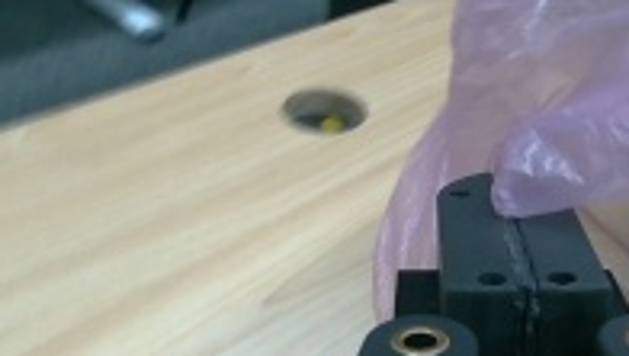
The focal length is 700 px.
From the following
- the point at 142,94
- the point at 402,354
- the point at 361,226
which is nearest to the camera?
the point at 402,354

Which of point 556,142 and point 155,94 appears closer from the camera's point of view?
point 556,142

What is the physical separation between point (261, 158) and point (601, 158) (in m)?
0.289

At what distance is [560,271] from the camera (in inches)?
3.32

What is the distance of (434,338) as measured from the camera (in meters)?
0.076

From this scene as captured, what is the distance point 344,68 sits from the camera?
0.464 meters

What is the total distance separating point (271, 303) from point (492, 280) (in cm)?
22.2

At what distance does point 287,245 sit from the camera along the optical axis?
329 millimetres

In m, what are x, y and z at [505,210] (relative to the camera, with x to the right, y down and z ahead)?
(0.030, 0.005, 0.106)

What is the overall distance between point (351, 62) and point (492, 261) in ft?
1.293

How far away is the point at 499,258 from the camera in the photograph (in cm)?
8.9

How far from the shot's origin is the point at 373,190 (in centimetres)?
36.4

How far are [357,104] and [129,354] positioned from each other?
0.214 m

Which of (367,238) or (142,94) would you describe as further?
(142,94)

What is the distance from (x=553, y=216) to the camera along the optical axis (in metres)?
0.103

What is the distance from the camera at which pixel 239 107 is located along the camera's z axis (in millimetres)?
422

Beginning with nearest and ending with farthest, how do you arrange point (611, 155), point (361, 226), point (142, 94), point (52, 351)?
1. point (611, 155)
2. point (52, 351)
3. point (361, 226)
4. point (142, 94)

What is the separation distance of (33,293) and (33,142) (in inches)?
4.30

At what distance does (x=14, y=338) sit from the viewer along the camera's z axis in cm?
28.3

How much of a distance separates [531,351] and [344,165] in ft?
0.985

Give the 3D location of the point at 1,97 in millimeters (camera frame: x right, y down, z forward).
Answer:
(-636, -163, 1588)

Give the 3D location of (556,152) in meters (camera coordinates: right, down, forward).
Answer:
(0.038, -0.004, 0.105)

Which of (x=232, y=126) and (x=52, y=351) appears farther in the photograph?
(x=232, y=126)
